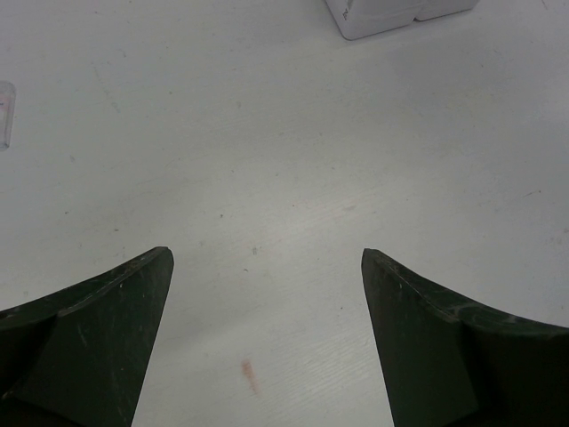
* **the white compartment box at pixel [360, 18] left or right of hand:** right
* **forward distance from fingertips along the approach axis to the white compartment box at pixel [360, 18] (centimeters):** 30
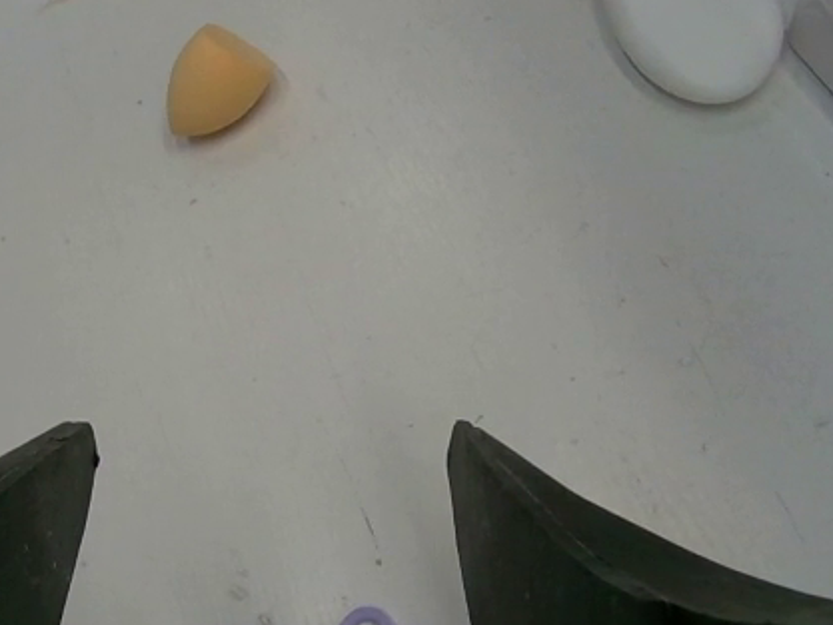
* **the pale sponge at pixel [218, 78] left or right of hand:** left
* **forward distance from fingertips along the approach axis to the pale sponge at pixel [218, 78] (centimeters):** 23
